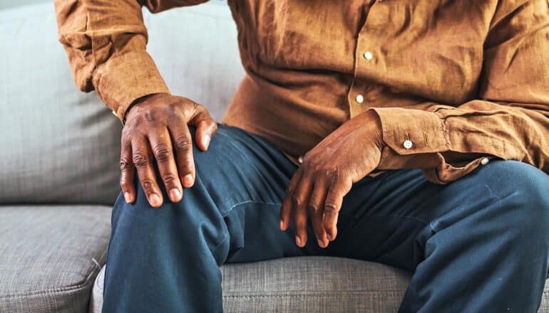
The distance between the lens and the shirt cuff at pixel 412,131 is 128.3cm.
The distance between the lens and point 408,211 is 136.0cm.
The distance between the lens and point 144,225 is 117.8cm.
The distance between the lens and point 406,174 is 141.2cm.
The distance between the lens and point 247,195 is 133.8cm.
